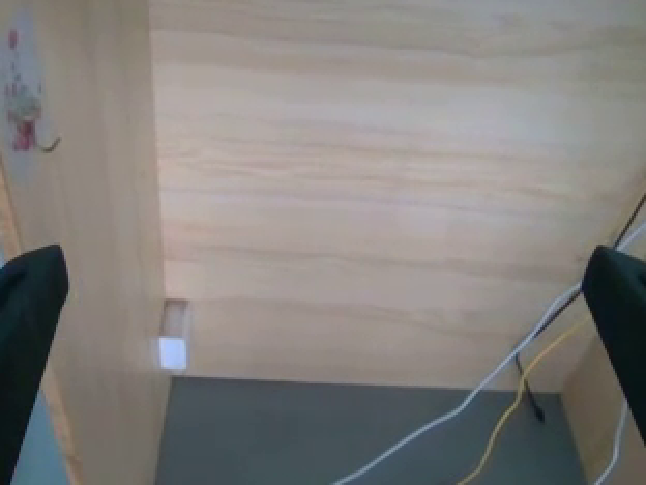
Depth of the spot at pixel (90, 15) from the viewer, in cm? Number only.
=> 55.6
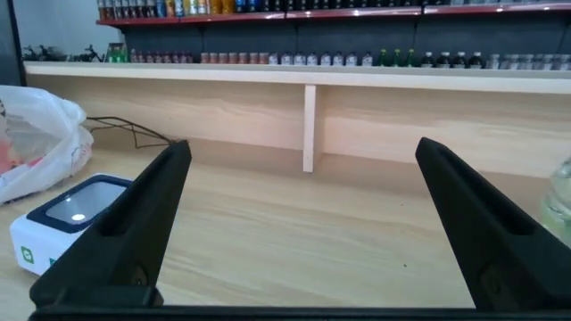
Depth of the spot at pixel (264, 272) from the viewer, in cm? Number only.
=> 31.6
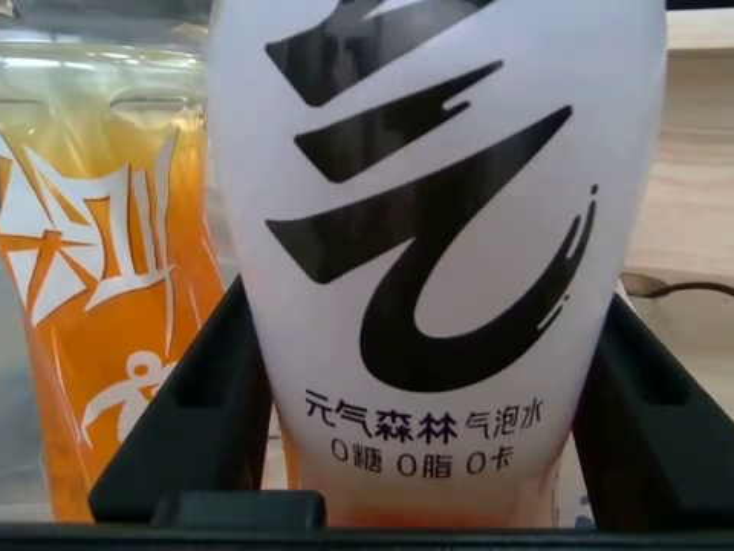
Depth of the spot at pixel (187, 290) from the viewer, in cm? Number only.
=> 13.7
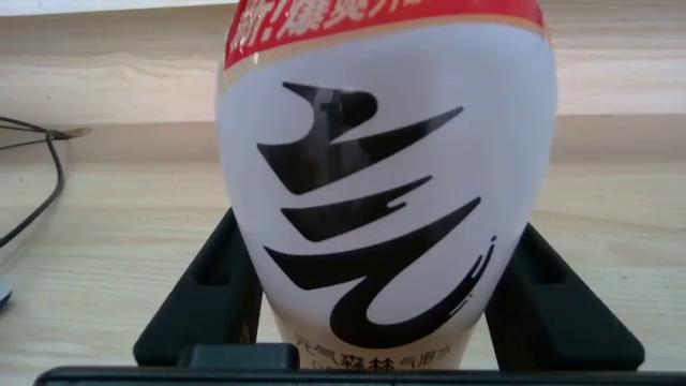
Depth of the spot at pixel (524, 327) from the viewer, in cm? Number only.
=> 7.7
